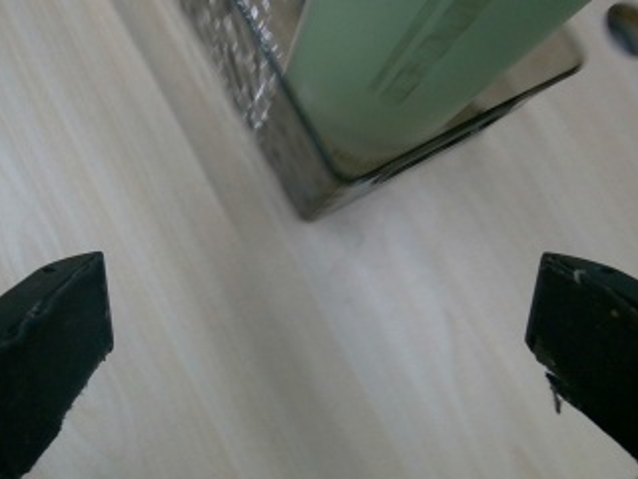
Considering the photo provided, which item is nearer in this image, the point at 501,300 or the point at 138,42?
the point at 138,42

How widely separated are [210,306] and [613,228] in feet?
0.90

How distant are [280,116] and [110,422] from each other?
0.17 metres

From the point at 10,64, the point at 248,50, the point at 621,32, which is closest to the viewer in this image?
the point at 248,50

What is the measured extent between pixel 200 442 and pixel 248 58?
19.5 centimetres

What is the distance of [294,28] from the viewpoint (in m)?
0.28

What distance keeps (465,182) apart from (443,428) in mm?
151

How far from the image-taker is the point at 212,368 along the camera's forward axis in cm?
22.8

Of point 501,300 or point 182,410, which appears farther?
point 501,300

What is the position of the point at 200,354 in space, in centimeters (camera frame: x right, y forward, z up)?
(-6.4, 22.8, -6.1)

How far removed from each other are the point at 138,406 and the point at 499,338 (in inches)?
8.34

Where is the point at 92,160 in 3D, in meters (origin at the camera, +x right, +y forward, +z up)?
(-0.127, 0.232, 0.044)

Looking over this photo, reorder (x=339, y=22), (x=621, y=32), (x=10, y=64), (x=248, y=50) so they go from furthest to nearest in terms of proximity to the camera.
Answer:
(x=621, y=32)
(x=10, y=64)
(x=248, y=50)
(x=339, y=22)

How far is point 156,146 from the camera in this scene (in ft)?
0.80

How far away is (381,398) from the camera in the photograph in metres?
0.25

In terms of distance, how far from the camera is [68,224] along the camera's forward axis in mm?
223

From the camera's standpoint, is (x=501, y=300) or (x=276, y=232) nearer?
(x=276, y=232)

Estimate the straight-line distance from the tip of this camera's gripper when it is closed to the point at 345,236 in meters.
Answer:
0.15

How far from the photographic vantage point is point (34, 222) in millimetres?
219

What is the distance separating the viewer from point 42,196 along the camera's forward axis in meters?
0.22

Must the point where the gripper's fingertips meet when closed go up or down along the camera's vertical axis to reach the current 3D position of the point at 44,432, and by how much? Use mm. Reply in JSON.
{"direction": "down", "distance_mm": 24}

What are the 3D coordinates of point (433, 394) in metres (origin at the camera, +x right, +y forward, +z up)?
(0.065, 0.256, -0.089)

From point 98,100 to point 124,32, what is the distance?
48 millimetres

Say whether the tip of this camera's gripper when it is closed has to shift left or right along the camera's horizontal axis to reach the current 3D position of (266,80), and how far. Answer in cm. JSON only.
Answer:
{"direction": "left", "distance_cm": 2.4}

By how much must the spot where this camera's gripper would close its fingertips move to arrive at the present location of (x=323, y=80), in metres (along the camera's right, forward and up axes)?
(0.003, 0.060, 0.069)

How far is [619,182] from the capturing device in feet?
1.06

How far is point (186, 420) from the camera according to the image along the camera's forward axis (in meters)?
0.22
